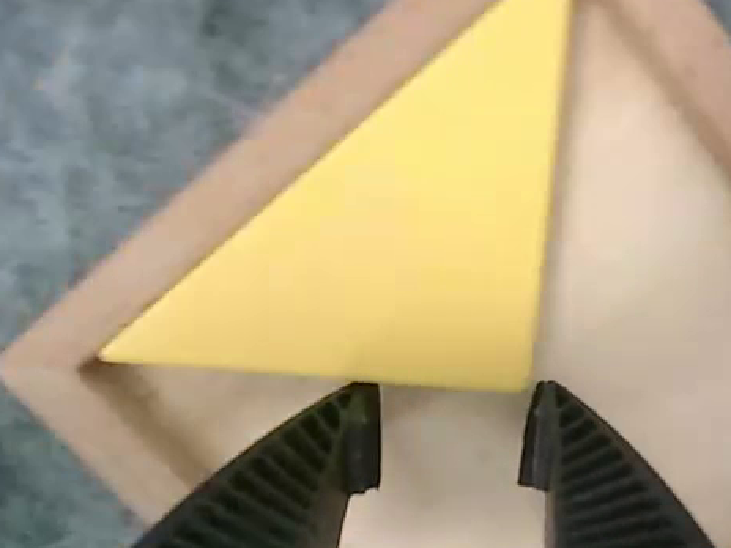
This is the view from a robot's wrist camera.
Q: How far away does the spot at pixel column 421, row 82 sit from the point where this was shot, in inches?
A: 5.1 inches from the camera.
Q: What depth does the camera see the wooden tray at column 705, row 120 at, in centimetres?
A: The wooden tray at column 705, row 120 sits about 12.8 centimetres away.
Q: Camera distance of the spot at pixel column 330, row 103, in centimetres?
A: The spot at pixel column 330, row 103 sits about 13.2 centimetres away.
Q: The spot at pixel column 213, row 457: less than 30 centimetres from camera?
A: Yes
